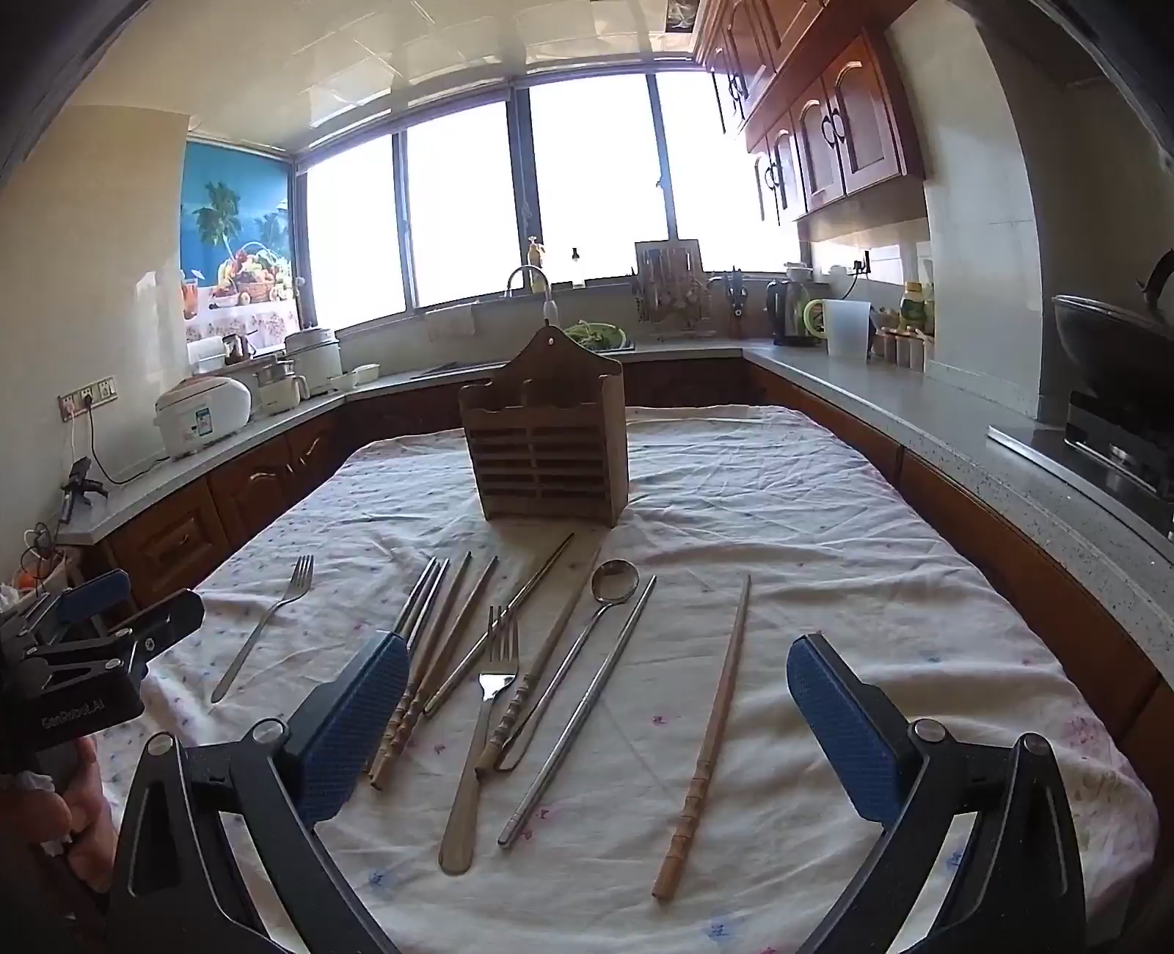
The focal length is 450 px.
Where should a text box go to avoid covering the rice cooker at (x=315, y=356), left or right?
Right
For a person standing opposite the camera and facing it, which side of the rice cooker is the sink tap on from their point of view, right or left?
Left
